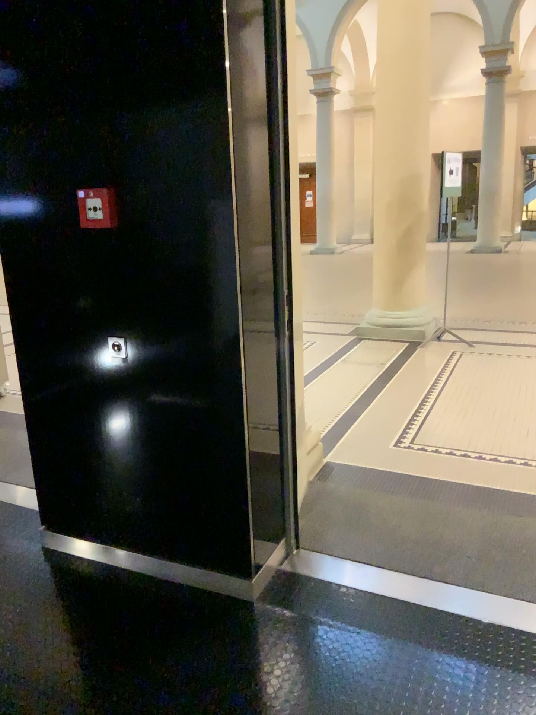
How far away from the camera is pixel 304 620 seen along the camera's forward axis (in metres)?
2.12

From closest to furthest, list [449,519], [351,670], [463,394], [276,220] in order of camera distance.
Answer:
[351,670]
[276,220]
[449,519]
[463,394]

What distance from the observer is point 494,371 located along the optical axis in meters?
4.87

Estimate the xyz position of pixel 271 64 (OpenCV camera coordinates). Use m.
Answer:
(0.01, -0.98, 2.04)

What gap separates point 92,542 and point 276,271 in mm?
1416

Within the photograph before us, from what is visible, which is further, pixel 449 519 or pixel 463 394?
pixel 463 394

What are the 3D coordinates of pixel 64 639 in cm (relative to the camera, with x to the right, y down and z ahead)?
(-72, 103, 211)

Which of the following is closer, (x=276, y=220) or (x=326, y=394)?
(x=276, y=220)

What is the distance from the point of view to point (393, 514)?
9.23 ft

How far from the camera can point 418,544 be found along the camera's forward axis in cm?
256

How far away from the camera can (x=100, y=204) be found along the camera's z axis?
2.06m

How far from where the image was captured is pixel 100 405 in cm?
232

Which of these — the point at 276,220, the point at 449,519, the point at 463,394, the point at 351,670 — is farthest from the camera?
the point at 463,394

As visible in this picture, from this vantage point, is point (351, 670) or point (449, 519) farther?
point (449, 519)

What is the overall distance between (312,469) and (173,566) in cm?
113

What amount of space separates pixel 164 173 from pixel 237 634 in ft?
5.26

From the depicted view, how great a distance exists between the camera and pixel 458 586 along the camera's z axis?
2273 millimetres

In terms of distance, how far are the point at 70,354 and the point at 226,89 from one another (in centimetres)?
117

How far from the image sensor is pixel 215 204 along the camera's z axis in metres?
1.91

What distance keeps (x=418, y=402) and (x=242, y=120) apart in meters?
2.90

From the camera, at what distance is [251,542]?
7.62 feet

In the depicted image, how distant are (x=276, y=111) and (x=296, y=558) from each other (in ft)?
5.75

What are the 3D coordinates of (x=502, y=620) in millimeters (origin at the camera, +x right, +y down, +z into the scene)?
(830, 952, 2088)
